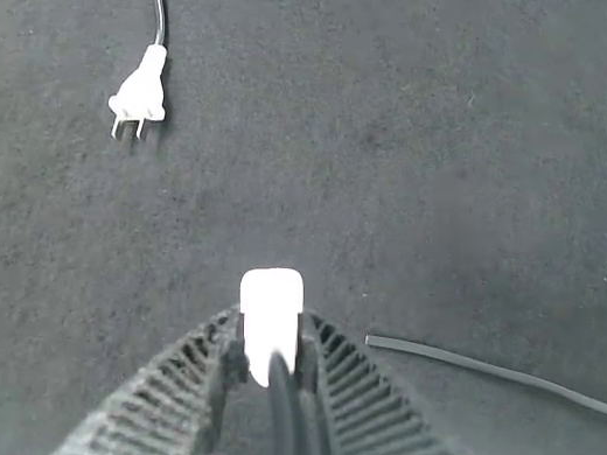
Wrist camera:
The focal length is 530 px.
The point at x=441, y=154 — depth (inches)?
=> 9.4 in
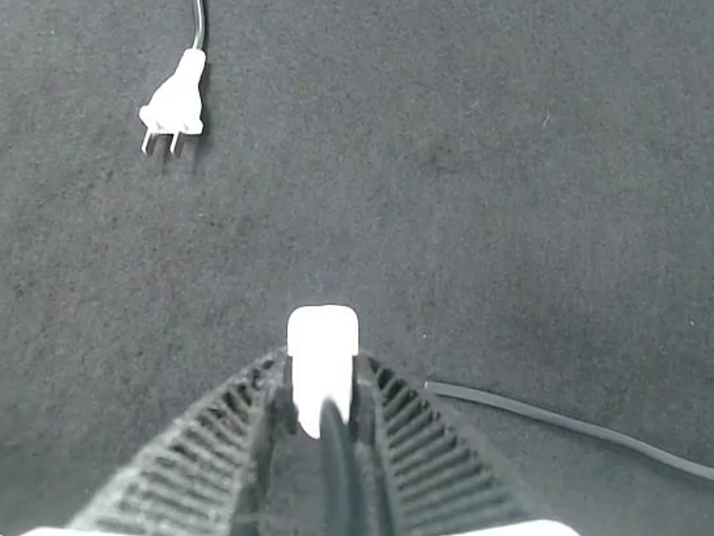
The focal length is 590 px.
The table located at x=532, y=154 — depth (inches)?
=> 9.4 in
